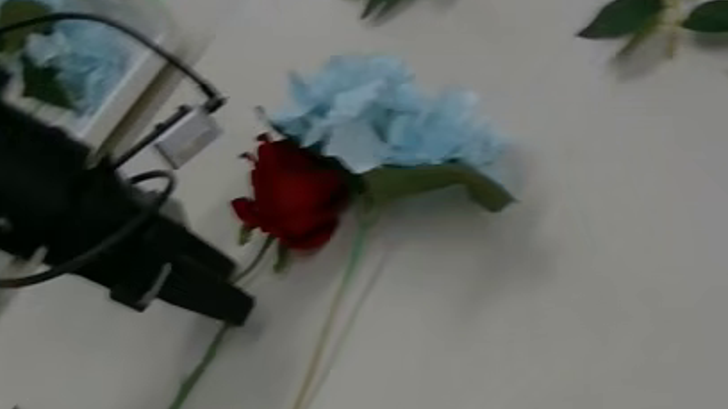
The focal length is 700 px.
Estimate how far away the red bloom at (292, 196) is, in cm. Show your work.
True size ≈ 6.8 cm
Edge pixels: (252, 176), (338, 220)
Size in pixels = √((338 - 252)² + (220 - 176)²) = 97 px
Depth = focal length · true size / size in pixels = 700 · 6.8 / 97 = 49.1 cm
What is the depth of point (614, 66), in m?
0.46
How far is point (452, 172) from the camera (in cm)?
42.3
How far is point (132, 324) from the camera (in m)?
0.60
